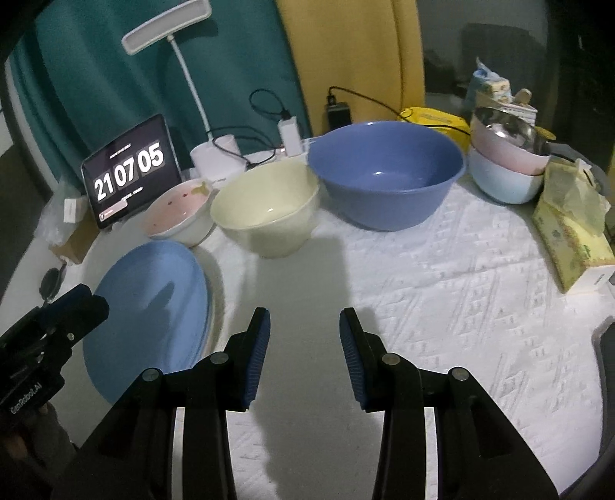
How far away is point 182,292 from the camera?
227mm

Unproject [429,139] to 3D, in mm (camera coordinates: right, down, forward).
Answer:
(149, -132, 231)

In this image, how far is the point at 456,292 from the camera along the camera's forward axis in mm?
184

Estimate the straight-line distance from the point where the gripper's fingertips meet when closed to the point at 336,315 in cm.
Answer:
7.9

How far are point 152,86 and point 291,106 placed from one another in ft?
1.041

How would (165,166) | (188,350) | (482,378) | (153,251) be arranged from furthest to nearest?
(165,166) > (153,251) > (188,350) > (482,378)

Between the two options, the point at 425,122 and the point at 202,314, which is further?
the point at 425,122

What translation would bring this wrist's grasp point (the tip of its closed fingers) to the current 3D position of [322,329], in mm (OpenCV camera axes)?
(15, 31, 66)

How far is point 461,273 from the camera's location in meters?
0.194

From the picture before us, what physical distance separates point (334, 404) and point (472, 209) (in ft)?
0.884

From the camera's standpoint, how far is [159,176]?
1.303ft

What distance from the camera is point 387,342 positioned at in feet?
0.569

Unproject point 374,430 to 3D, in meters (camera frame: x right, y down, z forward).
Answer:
(0.051, 0.129, 0.129)

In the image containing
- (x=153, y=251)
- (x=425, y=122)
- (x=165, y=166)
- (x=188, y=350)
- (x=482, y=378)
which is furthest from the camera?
(x=165, y=166)

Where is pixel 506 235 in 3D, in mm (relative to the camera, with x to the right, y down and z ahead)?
(237, -17, 203)

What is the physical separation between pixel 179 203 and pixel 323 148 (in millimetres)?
237

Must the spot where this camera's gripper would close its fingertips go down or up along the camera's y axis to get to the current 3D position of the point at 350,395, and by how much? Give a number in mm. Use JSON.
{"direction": "down", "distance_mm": 72}

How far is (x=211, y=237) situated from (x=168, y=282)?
0.309ft

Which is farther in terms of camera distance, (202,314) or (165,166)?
(165,166)

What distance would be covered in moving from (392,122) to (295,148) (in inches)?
6.47

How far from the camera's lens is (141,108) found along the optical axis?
358 millimetres

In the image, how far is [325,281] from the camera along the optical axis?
0.747ft

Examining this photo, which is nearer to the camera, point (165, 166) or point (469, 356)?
point (469, 356)

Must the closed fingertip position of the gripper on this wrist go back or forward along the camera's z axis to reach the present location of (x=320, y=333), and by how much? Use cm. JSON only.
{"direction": "forward", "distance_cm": 6.4}

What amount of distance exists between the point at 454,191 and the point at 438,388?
29.2cm

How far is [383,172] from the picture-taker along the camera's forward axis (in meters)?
0.288

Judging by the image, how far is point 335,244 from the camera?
256 millimetres
